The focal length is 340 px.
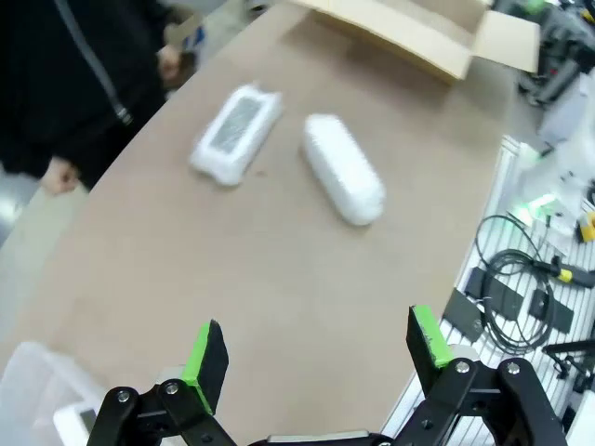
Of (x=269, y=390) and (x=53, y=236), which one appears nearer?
(x=269, y=390)

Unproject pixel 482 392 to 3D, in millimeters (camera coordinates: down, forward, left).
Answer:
(53, 87, -60)

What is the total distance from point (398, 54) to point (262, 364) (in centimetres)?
63.8

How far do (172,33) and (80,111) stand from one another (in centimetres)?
145.4

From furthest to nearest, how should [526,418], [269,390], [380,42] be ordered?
[380,42], [269,390], [526,418]

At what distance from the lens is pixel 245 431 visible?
1.325ft

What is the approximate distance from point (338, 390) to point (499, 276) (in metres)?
0.451

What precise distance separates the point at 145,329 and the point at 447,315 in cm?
54.3

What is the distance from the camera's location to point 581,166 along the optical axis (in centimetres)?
50.5

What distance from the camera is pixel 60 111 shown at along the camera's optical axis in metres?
0.479

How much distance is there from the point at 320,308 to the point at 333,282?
0.139ft

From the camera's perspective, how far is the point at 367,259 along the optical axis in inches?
19.42

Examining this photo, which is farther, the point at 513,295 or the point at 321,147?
the point at 513,295

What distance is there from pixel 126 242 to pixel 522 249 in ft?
2.677

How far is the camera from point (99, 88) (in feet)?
1.669

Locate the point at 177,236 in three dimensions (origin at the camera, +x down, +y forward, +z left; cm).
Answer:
(1.5, 48.9, 18.1)

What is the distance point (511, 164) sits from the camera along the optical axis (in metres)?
0.740

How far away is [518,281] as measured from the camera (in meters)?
0.632

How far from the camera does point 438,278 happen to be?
48.9 cm

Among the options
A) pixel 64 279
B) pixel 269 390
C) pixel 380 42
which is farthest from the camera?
pixel 380 42

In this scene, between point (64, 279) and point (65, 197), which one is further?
point (65, 197)

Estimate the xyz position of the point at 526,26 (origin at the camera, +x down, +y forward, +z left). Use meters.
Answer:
(-0.461, 0.541, -0.530)

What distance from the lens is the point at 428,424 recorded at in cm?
7.4
